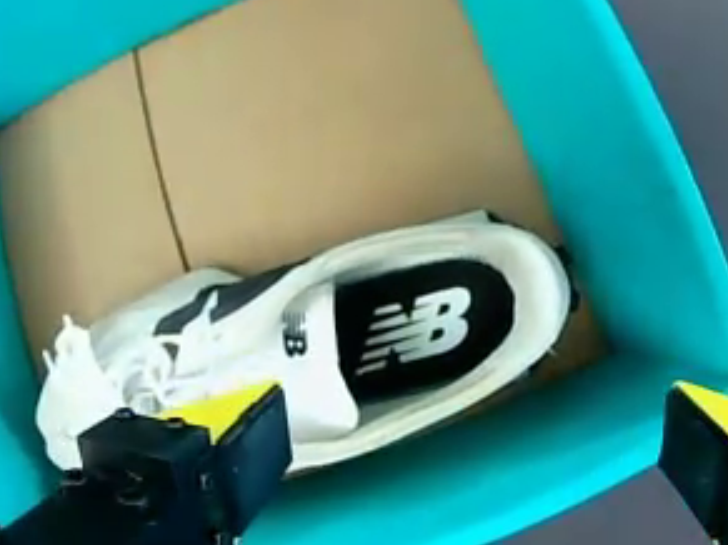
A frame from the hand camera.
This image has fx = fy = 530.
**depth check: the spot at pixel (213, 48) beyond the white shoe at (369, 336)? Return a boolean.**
True

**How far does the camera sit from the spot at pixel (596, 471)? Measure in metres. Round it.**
Looks like 0.14 m.

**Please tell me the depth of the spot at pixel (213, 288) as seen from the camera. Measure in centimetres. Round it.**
Roughly 24 cm.

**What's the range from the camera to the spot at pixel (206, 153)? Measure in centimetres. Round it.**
It's roughly 30 cm from the lens.

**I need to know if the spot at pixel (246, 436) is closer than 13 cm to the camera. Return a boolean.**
True

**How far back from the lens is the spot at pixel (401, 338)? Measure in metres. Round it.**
Its depth is about 0.24 m.

